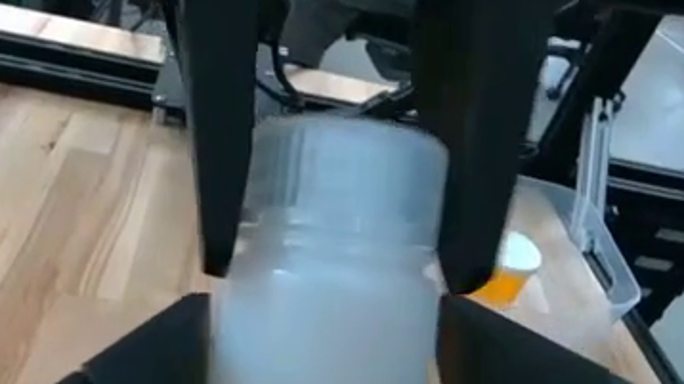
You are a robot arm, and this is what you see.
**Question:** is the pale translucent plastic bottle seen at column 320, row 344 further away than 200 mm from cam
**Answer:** no

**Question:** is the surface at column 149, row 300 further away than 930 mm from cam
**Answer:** no

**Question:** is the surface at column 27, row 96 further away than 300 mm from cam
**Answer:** yes

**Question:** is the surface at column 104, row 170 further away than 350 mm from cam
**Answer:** yes

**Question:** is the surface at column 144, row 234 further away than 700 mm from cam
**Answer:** no

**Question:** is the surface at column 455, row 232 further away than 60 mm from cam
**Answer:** yes

